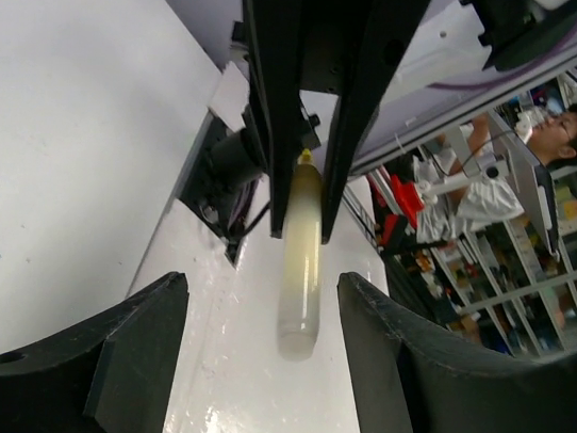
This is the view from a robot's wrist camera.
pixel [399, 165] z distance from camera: 165.6 cm
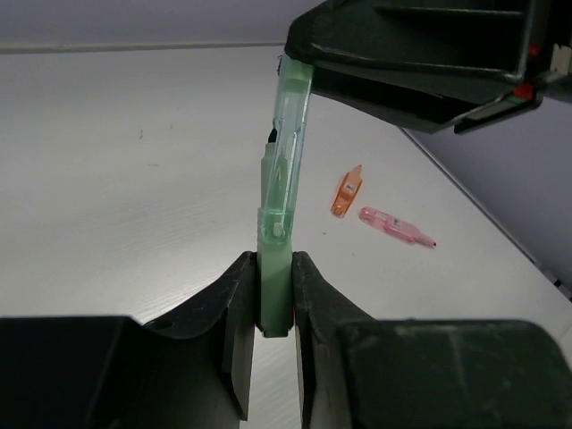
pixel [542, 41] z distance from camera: 12.4 cm
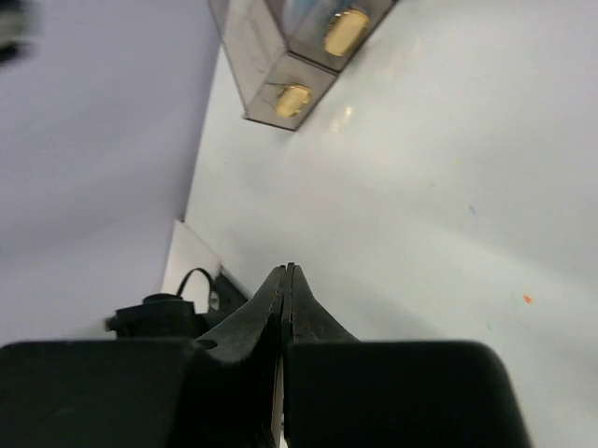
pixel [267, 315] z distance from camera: 9.3 cm
